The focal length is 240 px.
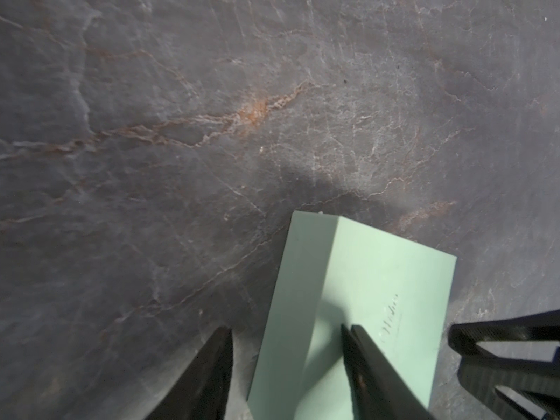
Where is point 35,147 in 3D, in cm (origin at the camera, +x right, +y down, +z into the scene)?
(-7.8, -1.9, 7.6)

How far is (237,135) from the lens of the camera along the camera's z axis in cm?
10.6

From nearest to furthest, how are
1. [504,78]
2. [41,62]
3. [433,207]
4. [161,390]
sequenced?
1. [41,62]
2. [161,390]
3. [433,207]
4. [504,78]

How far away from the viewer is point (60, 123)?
0.258 feet

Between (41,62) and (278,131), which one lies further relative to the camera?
(278,131)

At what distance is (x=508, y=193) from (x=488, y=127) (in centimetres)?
7.7

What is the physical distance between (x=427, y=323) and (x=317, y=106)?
11.9cm

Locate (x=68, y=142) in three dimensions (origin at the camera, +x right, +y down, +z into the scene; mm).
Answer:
(-71, -21, 80)

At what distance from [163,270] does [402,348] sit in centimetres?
11.1

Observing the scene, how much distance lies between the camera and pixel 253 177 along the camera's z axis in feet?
0.365

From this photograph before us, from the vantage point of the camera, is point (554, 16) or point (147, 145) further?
point (554, 16)

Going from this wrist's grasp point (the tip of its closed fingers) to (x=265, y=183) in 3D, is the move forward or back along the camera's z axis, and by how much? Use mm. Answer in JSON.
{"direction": "forward", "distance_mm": 18}

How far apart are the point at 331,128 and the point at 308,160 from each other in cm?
2.3

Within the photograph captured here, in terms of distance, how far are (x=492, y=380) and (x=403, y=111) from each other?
0.480 ft

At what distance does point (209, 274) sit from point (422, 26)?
206 mm

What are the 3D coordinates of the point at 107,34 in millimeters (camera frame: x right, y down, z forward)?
(-61, -58, 83)

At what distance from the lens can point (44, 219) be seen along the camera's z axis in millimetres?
78

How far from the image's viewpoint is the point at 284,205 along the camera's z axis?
119mm

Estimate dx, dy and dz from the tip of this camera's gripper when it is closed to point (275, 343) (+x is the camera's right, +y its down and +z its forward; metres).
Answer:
(-0.003, 0.007, 0.011)

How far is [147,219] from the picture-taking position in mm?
92

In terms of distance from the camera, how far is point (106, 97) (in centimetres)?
8.4

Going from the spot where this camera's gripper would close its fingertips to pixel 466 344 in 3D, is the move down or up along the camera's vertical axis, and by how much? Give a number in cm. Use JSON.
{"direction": "down", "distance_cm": 2.6}

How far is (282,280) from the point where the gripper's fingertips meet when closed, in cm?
2.6

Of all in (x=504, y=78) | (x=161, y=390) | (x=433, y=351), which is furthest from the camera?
(x=504, y=78)

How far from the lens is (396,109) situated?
0.155 meters

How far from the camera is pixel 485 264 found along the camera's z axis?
8.87 inches

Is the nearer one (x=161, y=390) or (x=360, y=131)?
(x=161, y=390)
